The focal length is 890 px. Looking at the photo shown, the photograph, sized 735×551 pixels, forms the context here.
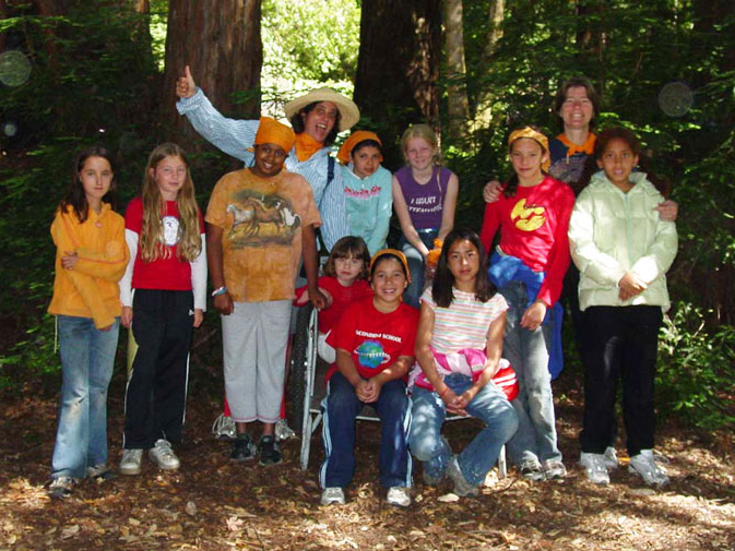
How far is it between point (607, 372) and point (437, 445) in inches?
45.6

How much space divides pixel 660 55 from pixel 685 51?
21 cm

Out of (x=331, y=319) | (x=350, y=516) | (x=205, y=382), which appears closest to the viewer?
(x=350, y=516)

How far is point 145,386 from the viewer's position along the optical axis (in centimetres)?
535

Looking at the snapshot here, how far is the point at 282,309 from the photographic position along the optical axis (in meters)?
5.60

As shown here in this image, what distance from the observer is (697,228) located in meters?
6.70

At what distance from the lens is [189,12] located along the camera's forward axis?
277 inches

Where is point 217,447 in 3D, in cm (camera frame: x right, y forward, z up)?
(-100, 594, -115)

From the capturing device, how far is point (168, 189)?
211 inches

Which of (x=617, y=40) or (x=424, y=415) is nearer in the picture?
(x=424, y=415)

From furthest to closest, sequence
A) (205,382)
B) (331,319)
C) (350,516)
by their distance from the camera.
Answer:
1. (205,382)
2. (331,319)
3. (350,516)

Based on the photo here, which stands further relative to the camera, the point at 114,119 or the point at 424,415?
the point at 114,119

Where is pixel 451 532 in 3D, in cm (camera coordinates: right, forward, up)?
(44, 466, -135)

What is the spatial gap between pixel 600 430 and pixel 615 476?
0.31 m

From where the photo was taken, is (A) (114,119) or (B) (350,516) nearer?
(B) (350,516)

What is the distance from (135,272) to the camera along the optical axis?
17.4 feet

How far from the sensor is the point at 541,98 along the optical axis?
716cm

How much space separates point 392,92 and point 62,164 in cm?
302

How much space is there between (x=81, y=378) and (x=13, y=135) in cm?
527

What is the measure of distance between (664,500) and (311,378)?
219 centimetres

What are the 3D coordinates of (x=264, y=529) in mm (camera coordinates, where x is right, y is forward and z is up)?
(-539, 4664, -1335)

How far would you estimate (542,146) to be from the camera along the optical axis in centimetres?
546

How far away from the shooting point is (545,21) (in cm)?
761
